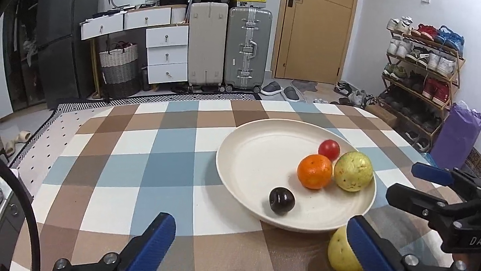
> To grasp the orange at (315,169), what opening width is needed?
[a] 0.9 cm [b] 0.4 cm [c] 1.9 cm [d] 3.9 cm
[d]
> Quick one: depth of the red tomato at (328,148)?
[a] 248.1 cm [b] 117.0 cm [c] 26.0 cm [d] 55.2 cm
[c]
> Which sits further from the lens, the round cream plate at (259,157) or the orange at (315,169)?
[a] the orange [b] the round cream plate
[b]
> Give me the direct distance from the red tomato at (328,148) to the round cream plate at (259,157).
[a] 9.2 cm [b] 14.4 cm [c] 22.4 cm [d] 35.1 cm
[a]
